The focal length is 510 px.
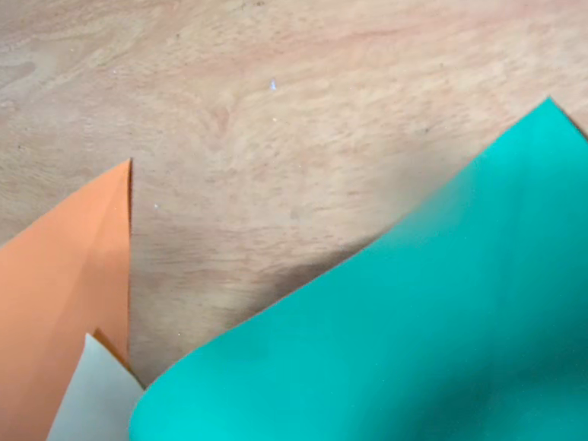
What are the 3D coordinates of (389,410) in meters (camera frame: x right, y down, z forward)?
(0.023, 0.042, 0.116)

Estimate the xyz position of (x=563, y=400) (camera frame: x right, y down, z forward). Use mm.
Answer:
(53, 33, 89)

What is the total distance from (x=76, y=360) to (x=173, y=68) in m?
0.119

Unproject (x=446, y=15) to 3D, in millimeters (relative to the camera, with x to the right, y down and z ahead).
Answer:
(44, -53, 146)

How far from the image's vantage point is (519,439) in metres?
0.092

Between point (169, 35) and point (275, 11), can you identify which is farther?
point (169, 35)

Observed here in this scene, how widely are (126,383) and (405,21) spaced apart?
153 millimetres

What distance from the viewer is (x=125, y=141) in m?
0.254

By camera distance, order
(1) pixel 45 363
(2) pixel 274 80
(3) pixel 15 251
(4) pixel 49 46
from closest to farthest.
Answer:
(2) pixel 274 80 → (1) pixel 45 363 → (3) pixel 15 251 → (4) pixel 49 46

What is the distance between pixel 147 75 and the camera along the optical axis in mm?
256

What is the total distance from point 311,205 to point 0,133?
26.0 centimetres

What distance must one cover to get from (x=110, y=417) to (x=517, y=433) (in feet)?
0.527

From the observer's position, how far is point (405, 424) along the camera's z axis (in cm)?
11.2

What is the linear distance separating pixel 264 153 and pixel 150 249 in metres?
0.063

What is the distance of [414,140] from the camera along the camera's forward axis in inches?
5.57

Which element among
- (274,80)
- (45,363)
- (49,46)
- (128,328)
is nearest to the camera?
(274,80)

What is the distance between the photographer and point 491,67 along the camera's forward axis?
130 mm

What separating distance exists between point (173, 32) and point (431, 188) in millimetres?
158

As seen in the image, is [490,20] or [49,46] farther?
[49,46]

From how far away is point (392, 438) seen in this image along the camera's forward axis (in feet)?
0.372

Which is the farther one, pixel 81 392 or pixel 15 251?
pixel 15 251

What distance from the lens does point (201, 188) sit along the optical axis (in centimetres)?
20.6

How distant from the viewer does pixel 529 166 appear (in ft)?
0.368
